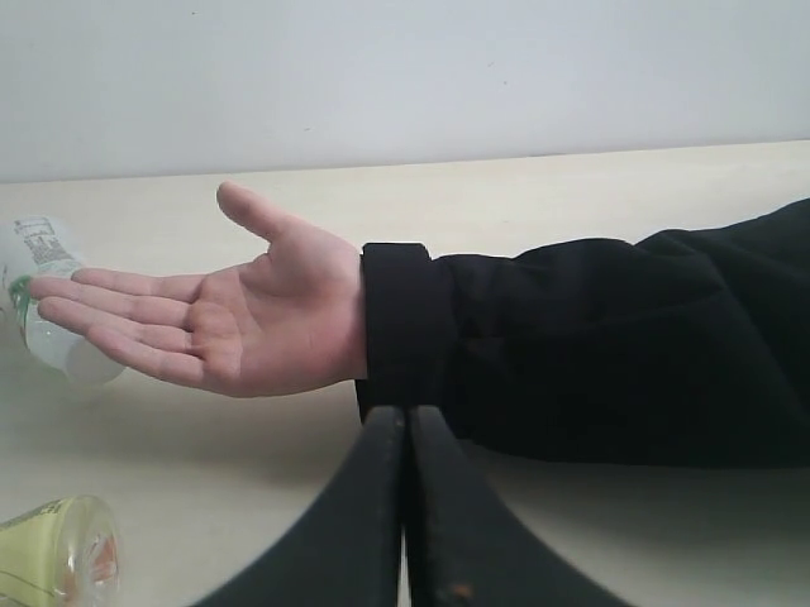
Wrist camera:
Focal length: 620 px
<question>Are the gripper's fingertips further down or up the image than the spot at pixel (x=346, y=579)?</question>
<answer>Up.</answer>
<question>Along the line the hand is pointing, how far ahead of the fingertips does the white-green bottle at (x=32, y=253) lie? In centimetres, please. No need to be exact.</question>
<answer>31 centimetres.</answer>
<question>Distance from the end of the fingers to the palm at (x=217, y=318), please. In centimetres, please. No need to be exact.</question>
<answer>21 centimetres.</answer>
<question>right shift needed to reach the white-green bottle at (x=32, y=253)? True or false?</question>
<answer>False.</answer>
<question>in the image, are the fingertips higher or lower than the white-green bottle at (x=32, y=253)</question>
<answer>Lower.</answer>
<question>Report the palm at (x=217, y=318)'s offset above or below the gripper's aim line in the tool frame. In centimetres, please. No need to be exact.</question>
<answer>Down by 5 centimetres.</answer>
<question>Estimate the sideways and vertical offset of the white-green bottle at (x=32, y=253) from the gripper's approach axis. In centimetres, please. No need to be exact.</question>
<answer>Left by 25 centimetres, then down by 6 centimetres.</answer>
